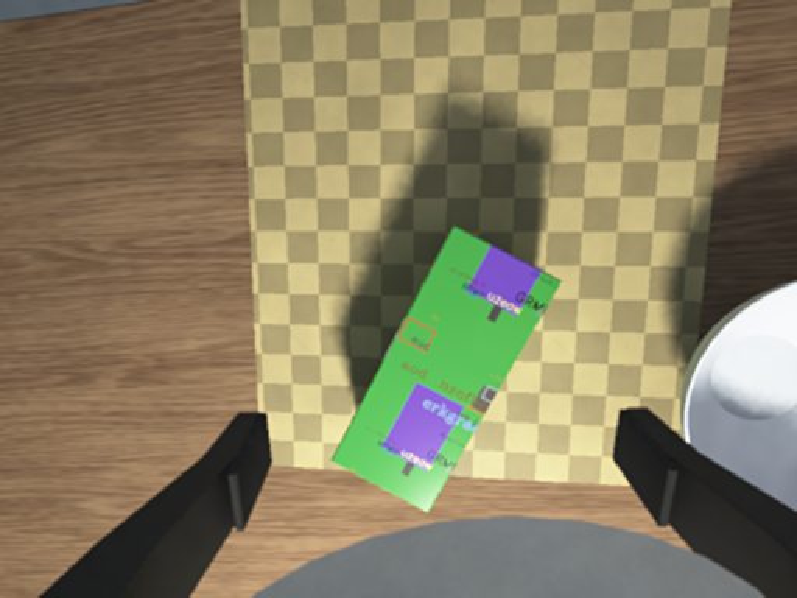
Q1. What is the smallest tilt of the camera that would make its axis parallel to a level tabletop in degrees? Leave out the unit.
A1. 80

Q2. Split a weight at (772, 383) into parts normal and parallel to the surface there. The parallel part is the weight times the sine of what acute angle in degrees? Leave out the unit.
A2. 0

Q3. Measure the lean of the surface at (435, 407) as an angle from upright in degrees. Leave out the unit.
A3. 90

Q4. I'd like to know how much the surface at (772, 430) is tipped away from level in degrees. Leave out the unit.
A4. 42

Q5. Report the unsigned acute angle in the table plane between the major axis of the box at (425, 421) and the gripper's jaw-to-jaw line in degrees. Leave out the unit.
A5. 62

